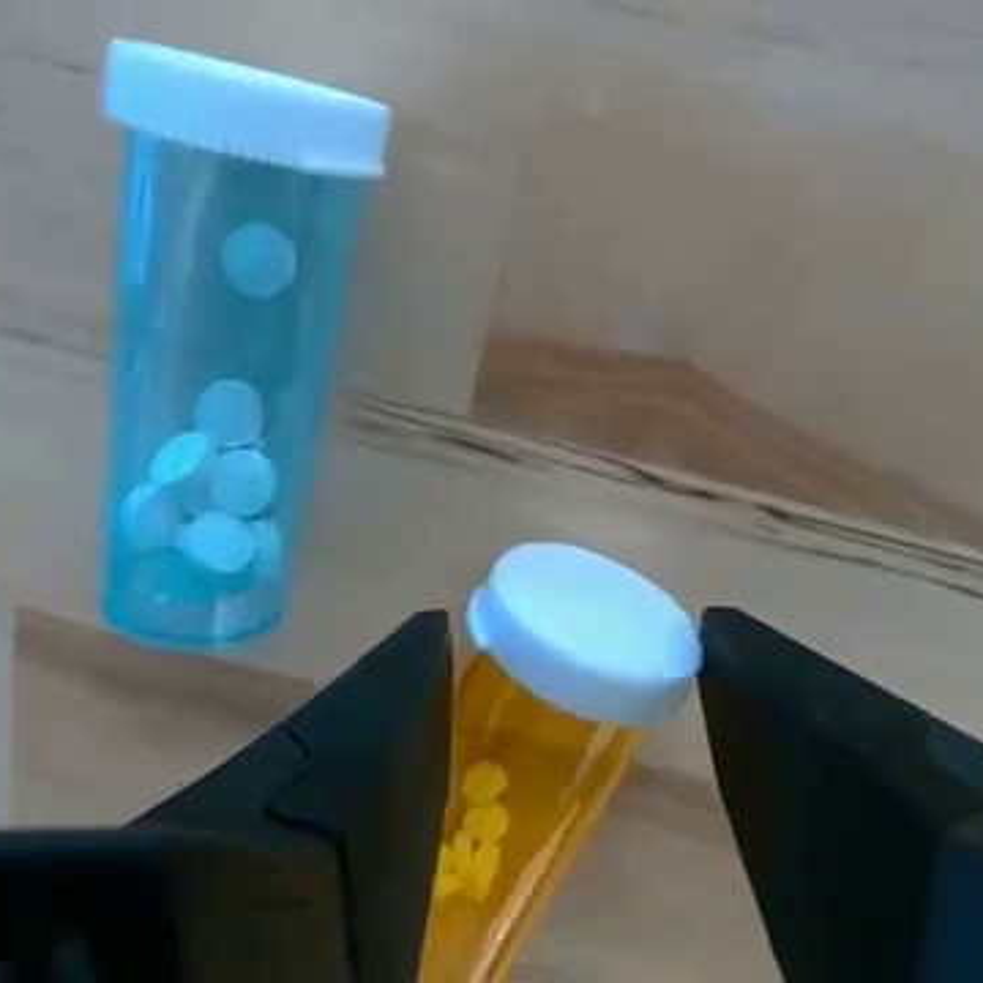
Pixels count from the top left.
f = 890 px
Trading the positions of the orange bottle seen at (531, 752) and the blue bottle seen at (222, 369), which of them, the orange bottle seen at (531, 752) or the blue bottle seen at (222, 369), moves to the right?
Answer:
the blue bottle
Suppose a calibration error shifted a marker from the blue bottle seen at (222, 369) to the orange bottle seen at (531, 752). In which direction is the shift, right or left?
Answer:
right
